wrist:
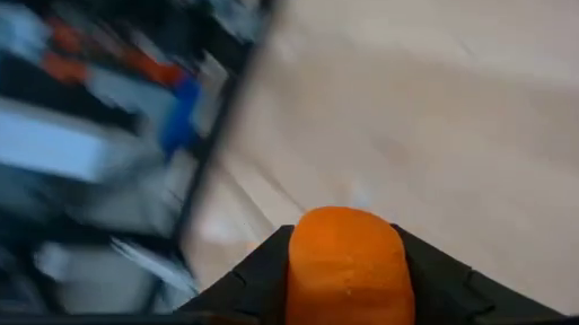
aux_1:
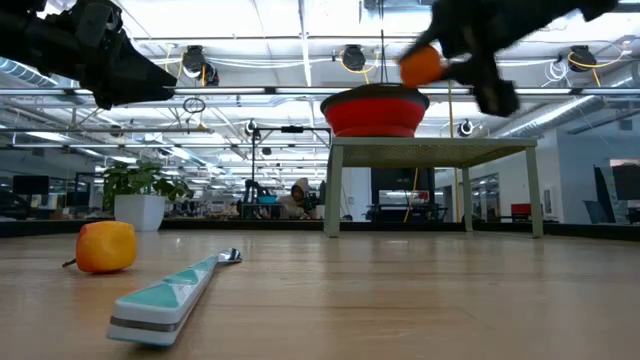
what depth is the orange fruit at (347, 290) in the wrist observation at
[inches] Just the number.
2.9

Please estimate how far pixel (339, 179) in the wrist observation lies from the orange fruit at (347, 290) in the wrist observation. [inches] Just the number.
12.0

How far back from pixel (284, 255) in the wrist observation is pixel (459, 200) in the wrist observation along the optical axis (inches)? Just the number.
7.1

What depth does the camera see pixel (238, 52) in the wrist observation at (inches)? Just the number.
23.6

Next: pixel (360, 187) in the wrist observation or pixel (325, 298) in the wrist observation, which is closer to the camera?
pixel (325, 298) in the wrist observation

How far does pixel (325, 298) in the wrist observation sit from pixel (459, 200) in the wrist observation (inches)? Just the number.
8.7

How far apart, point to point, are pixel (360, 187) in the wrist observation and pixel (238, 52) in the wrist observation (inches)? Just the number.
14.0

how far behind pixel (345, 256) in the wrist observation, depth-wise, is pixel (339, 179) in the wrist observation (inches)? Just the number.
11.7

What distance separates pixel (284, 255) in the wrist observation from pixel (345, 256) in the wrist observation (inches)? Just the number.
0.6

